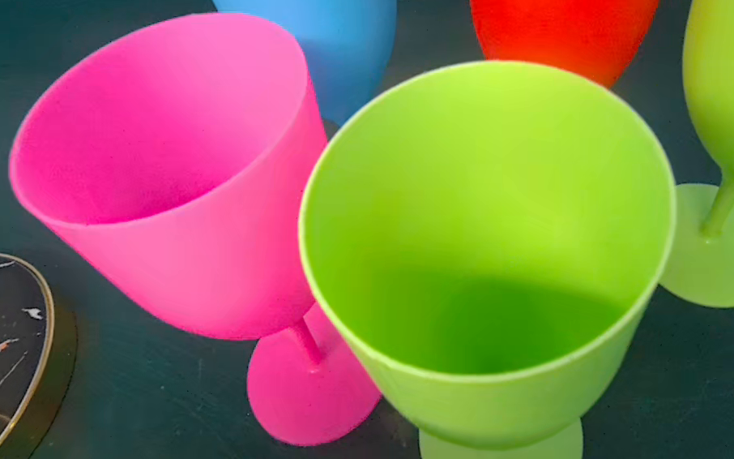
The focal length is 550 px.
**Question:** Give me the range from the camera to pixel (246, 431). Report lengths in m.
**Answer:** Around 0.280 metres.

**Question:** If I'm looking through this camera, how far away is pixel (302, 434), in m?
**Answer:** About 0.271 metres from the camera.

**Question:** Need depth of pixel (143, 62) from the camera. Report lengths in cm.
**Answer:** That's 19.2 centimetres.

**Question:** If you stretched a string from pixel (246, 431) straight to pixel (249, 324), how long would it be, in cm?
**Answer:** Straight line: 11.1 centimetres.

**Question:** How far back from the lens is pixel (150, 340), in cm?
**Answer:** 32.4 centimetres from the camera.

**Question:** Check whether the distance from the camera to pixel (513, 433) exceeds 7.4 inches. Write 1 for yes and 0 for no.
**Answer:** 0

